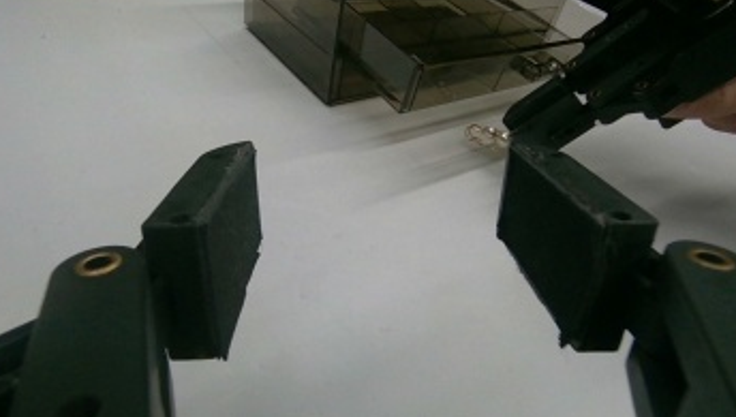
How far is the earring seen at (x=482, y=137) from where the picture was taken (m)? Roughly is fine.
Answer: 0.31 m
How far is point (x=623, y=75) from where the picture was taken (m)? Roughly is fine.
Answer: 0.23 m
How far is point (x=709, y=88) from where the picture was taken (m)? Roughly is fine.
Answer: 0.22 m
How far is point (x=341, y=41) from where the picture was taken (m)? Roughly is fine.
Answer: 0.29 m
